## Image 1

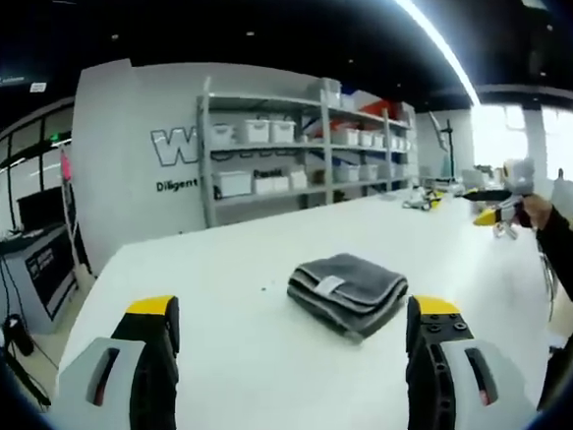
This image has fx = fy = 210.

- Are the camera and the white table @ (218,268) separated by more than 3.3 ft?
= nope
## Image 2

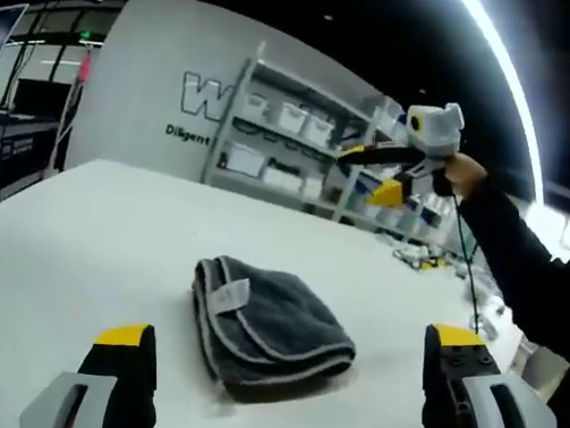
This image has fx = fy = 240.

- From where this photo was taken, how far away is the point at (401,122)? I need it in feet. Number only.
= 11.8
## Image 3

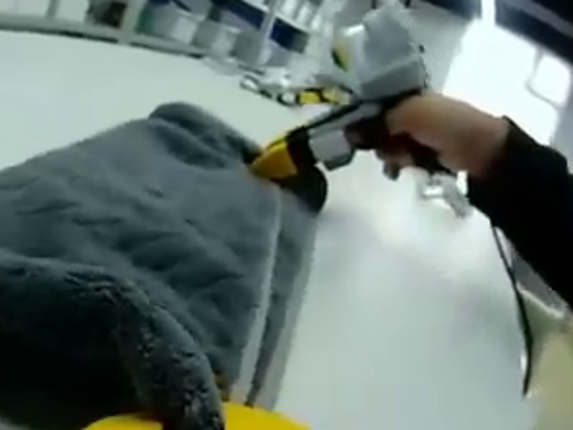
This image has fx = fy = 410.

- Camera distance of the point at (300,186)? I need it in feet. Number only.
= 1.2
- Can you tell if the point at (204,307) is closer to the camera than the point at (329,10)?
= yep
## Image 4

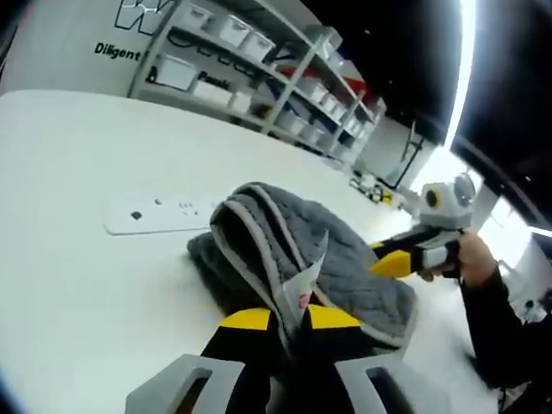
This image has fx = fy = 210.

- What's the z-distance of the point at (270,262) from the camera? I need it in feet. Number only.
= 0.3
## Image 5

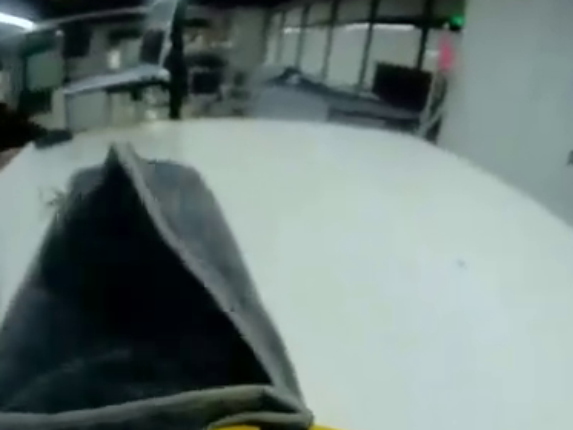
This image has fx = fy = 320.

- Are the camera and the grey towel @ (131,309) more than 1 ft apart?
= nope
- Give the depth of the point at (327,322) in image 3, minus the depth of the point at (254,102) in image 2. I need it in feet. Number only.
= -6.3
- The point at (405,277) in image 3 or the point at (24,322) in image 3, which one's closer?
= point at (24,322) in image 3
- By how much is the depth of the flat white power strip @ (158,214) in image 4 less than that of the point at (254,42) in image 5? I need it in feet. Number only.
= 15.6
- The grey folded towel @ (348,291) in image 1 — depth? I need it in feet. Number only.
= 1.0
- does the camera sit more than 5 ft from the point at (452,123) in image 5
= yep
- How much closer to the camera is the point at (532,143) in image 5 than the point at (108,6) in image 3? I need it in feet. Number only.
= 2.4
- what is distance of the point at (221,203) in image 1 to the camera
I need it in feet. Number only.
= 6.9
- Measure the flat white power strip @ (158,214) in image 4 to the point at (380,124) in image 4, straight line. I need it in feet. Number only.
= 21.2
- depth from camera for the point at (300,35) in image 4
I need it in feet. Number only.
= 5.6
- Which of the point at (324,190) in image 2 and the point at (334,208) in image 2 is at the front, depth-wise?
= point at (334,208) in image 2
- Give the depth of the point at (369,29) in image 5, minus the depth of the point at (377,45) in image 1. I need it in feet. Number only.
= 6.1
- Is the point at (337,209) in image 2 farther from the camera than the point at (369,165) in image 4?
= nope
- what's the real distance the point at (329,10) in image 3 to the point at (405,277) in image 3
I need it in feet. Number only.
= 16.8
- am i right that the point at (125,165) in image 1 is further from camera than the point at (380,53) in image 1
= nope
